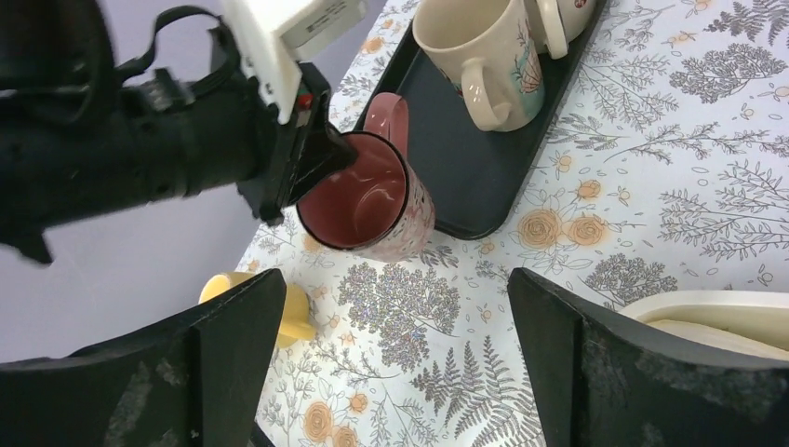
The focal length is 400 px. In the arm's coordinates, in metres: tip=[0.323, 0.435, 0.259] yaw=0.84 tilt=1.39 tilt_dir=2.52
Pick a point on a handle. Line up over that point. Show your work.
Handle: at (488, 115)
Spot straight below the gripper: (551, 363)
Error right in the picture ~ 0.008 m (measured in the arm's xy plane; from this camera angle, the point appears left of the landing spot)
Error up in the picture ~ 0.174 m
Picture right, in the arm's axes = (cos(yaw), sin(yaw)) = (cos(0.84), sin(0.84)) = (0.667, 0.745)
Picture up, in the arm's axes = (-sin(yaw), cos(yaw)) = (-0.745, 0.667)
Move = error right * picture right + error up * picture up = 0.008 * (0.667, 0.745) + 0.174 * (-0.745, 0.667) = (-0.124, 0.122) m
Target = tip + move = (0.323, 0.435) + (-0.124, 0.122) = (0.199, 0.557) m
Distance to move = sqrt((-0.124)**2 + 0.122**2) = 0.174 m
Lined up before moving (within 0.02 m)? 0.174 >= 0.02, so no
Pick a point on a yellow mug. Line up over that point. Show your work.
Yellow mug: at (297, 330)
Spot straight below the gripper: (551, 363)
Error right in the picture ~ -0.251 m
Error up in the picture ~ 0.051 m
Picture right, in the arm's axes = (cos(yaw), sin(yaw)) = (cos(0.84), sin(0.84)) = (0.667, 0.745)
Picture up, in the arm's axes = (-sin(yaw), cos(yaw)) = (-0.745, 0.667)
Move = error right * picture right + error up * picture up = -0.251 * (0.667, 0.745) + 0.051 * (-0.745, 0.667) = (-0.205, -0.153) m
Target = tip + move = (0.323, 0.435) + (-0.205, -0.153) = (0.118, 0.282) m
Distance to move = sqrt((-0.205)**2 + (-0.153)**2) = 0.256 m
Lined up before moving (within 0.02 m)? 0.256 >= 0.02, so no
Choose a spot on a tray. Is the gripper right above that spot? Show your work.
Tray: at (469, 162)
Spot straight below the gripper: (551, 363)
Error right in the picture ~ -0.047 m
Error up in the picture ~ 0.213 m
Picture right, in the arm's axes = (cos(yaw), sin(yaw)) = (cos(0.84), sin(0.84)) = (0.667, 0.745)
Picture up, in the arm's axes = (-sin(yaw), cos(yaw)) = (-0.745, 0.667)
Move = error right * picture right + error up * picture up = -0.047 * (0.667, 0.745) + 0.213 * (-0.745, 0.667) = (-0.190, 0.107) m
Target = tip + move = (0.323, 0.435) + (-0.190, 0.107) = (0.133, 0.542) m
Distance to move = sqrt((-0.190)**2 + 0.107**2) = 0.218 m
Lined up (within 0.02 m)? 0.218 >= 0.02, so no
